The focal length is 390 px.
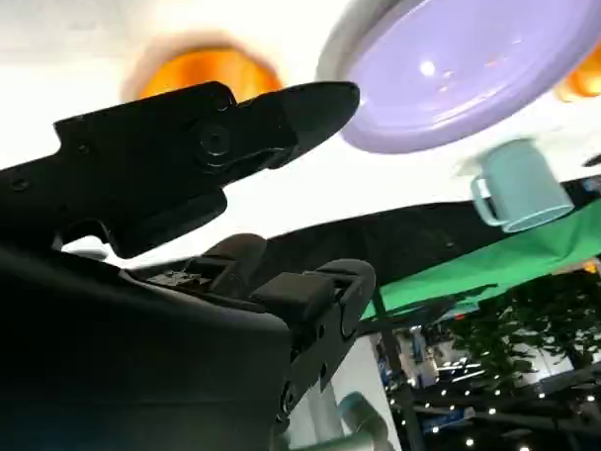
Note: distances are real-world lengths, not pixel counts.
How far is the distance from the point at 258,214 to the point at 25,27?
1.049 feet

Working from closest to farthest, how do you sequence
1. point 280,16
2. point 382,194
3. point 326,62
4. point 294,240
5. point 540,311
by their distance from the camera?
1. point 280,16
2. point 326,62
3. point 382,194
4. point 294,240
5. point 540,311

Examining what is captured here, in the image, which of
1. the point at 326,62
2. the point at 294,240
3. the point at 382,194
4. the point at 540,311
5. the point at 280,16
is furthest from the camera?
the point at 540,311

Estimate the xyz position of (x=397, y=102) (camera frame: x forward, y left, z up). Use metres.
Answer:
(0.321, -0.080, 0.102)

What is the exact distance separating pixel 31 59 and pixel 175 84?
76 mm

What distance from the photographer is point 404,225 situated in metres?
0.919

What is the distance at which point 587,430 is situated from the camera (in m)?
3.957

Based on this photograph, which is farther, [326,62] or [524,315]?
[524,315]

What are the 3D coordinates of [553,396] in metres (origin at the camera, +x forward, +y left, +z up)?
(4.047, -2.671, -1.810)

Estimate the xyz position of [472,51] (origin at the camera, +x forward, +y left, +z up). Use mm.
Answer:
(292, -129, 131)

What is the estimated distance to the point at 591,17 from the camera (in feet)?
0.893

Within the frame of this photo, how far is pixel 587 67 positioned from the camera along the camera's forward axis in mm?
322

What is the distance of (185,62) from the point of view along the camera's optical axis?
23.2cm

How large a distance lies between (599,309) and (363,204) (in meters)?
4.411

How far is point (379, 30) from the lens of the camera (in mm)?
230

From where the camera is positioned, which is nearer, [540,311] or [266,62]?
[266,62]

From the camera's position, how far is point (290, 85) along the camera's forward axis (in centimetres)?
28.1

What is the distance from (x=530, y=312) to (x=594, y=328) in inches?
22.94

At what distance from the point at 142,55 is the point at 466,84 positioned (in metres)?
0.253

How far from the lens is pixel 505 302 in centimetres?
402.2

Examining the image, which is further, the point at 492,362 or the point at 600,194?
the point at 492,362

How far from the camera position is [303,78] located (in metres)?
0.277

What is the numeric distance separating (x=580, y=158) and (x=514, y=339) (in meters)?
3.982
